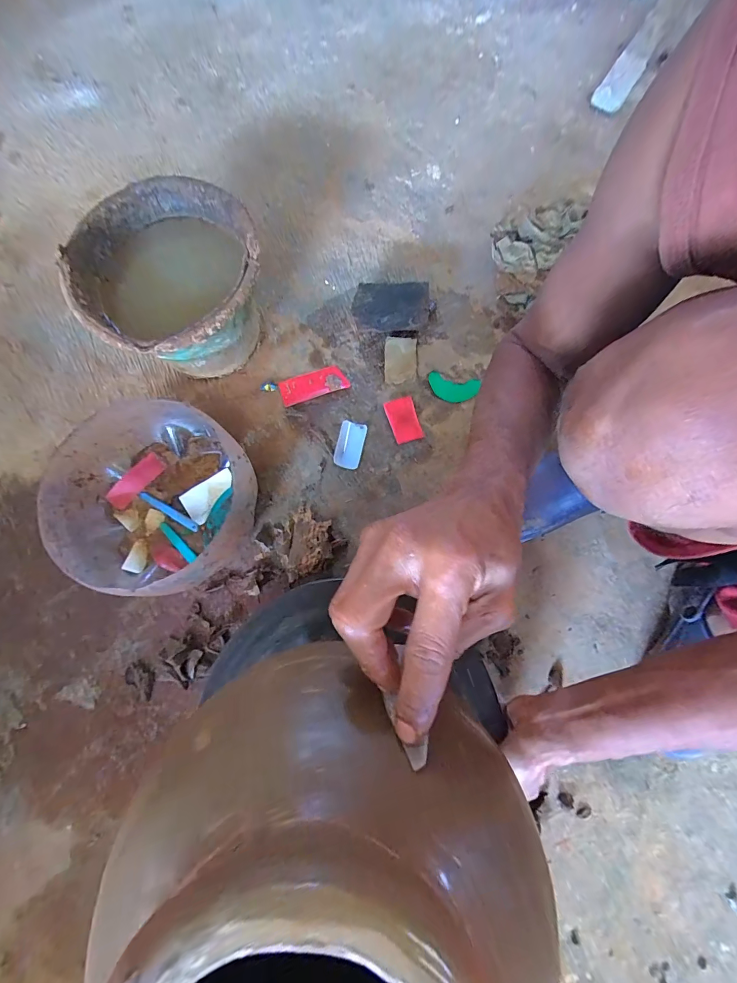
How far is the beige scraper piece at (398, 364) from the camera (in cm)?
62.6
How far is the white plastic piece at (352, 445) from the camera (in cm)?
59.4
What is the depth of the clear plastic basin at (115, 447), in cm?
52.1
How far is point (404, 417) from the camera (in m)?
0.592
